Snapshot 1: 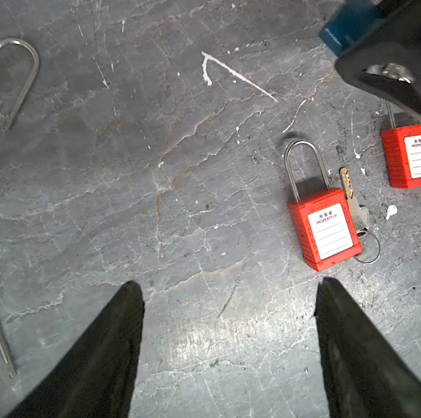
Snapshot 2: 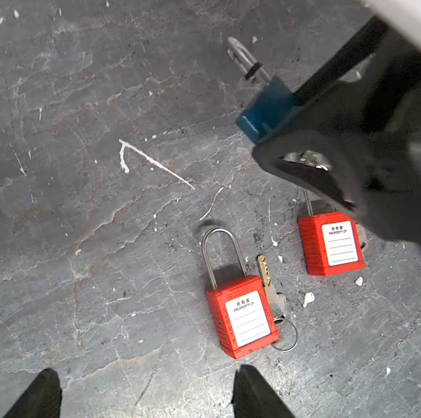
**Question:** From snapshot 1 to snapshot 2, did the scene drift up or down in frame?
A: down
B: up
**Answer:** A: down

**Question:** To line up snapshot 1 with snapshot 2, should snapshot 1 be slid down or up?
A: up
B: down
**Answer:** B: down

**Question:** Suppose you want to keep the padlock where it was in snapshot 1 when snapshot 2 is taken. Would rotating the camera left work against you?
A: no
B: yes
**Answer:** A: no

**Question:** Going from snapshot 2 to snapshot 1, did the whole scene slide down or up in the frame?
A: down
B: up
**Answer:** B: up

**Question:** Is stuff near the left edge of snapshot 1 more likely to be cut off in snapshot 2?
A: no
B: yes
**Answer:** B: yes

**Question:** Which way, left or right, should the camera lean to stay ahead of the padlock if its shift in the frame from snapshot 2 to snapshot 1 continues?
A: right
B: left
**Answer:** A: right

